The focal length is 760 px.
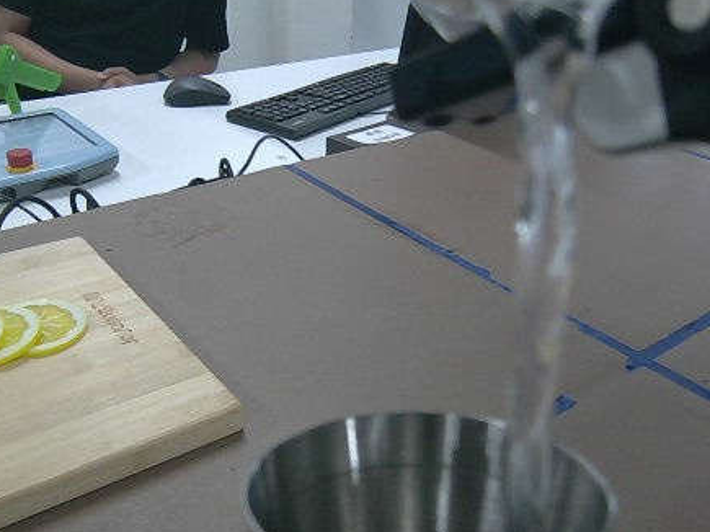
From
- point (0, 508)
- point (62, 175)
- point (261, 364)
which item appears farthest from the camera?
point (62, 175)

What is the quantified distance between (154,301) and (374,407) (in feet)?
0.596

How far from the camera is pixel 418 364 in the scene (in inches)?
18.17

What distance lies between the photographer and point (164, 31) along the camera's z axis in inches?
68.32

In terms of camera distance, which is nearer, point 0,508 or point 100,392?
point 0,508

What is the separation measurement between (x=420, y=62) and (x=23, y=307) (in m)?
0.396

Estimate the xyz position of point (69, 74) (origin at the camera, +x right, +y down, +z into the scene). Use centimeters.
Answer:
(-59.6, -39.9, 160.1)

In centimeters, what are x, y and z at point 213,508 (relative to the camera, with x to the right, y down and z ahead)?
(-6.7, 11.4, 34.9)

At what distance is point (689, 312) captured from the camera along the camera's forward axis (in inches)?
21.00

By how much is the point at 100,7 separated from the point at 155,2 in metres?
0.119

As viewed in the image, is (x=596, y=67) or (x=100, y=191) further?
(x=100, y=191)

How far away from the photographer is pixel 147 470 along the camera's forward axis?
1.211 feet

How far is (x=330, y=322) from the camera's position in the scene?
0.501 metres

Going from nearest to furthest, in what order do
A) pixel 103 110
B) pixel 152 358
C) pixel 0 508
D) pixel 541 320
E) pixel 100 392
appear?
pixel 541 320, pixel 0 508, pixel 100 392, pixel 152 358, pixel 103 110

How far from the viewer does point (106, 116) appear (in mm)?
1184

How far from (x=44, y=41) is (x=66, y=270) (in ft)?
4.387

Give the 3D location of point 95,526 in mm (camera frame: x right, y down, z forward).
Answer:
(-118, 118, 337)

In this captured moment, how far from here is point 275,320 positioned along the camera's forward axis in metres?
0.497

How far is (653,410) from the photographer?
43.1cm

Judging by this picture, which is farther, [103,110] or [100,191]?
[103,110]

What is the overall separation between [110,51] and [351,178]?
3.884 ft

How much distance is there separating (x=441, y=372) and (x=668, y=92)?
37.5cm

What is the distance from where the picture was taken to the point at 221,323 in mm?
492
